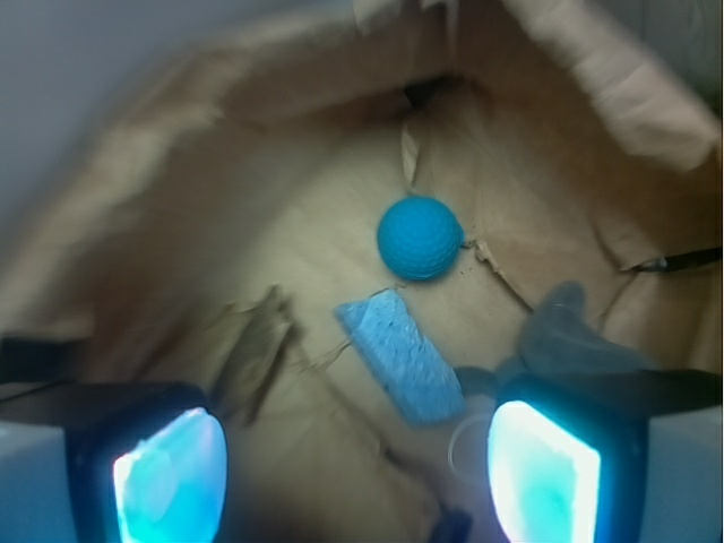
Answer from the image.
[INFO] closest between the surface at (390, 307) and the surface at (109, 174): surface at (109, 174)
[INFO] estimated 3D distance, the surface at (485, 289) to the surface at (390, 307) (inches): 2.1
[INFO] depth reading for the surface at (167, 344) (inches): 7.2
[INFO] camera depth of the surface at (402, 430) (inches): 6.8
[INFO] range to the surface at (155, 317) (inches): 7.0
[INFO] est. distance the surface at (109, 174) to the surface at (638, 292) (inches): 8.8
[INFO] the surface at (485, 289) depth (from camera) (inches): 7.4
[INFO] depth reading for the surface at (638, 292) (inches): 6.7
